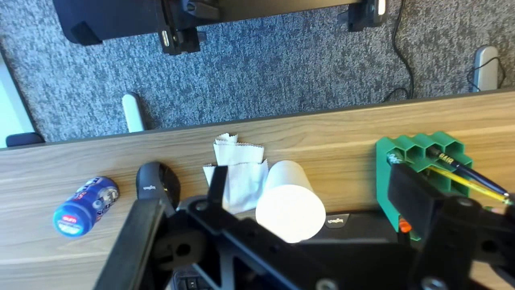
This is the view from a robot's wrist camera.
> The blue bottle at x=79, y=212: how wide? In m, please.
0.05 m
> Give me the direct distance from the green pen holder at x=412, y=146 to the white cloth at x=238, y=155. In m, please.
0.25 m
